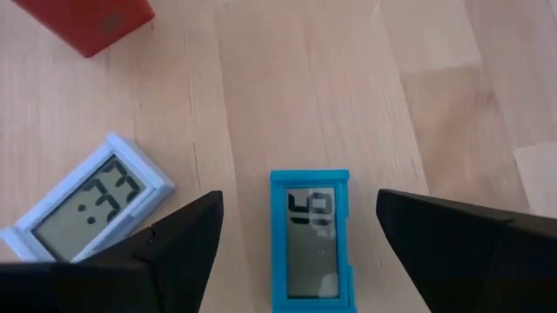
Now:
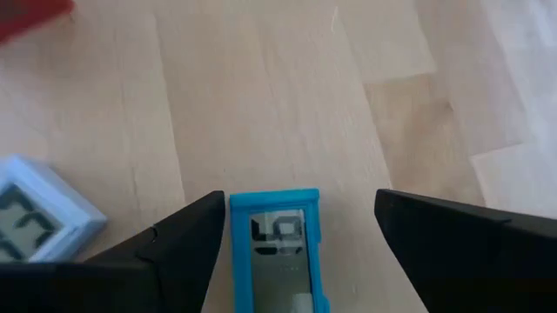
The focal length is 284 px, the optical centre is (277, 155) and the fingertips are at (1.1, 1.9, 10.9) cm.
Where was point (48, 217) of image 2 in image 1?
[136, 180]
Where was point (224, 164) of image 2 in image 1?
[268, 144]
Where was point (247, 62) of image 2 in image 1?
[291, 56]
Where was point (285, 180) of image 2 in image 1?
[321, 160]
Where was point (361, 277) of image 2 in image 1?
[386, 253]
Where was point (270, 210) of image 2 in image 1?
[304, 187]
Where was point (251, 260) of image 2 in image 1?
[287, 227]
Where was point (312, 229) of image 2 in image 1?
[341, 206]
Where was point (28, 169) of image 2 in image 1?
[123, 143]
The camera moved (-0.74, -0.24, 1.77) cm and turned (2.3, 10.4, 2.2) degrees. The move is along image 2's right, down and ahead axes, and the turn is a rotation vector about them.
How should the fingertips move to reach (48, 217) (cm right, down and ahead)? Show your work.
Same point in image 1: (136, 180)
Lens distortion: small, but the shift is too small to rely on once the turn is undone
Depth ≈ 9.3 cm
Right of the camera = (x − centre x) × depth ÷ focal length = (48 − 277) × 9.3 ÷ 284 = -7.5 cm
Down from the camera = (y − centre y) × depth ÷ focal length = (217 − 155) × 9.3 ÷ 284 = 2.0 cm
From the fingertips = (right, down, depth) − fingertips = (-7.5, 2.0, 9.3) − (1.1, 1.9, 10.9) = (-8.6, 0.1, -1.6) cm
Between the fingers? no
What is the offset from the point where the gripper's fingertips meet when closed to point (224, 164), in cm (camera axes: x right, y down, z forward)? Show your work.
Same point in image 1: (268, 144)
Lens distortion: small
Without the rotation = (268, 144) rotated by (-2.3, -10.4, -2.2) degrees = (215, 157)
Parallax in x = 215 − 224 = -9 px, too small to triangulate
Depth ≈ 12.2 cm
Right of the camera = (x − centre x) × depth ÷ focal length = (224 − 277) × 12.2 ÷ 284 = -2.3 cm
Down from the camera = (y − centre y) × depth ÷ focal length = (164 − 155) × 12.2 ÷ 284 = 0.4 cm
From the fingertips = (right, down, depth) − fingertips = (-2.3, 0.4, 12.2) − (1.1, 1.9, 10.9) = (-3.4, -1.5, 1.3) cm
Between the fingers? no
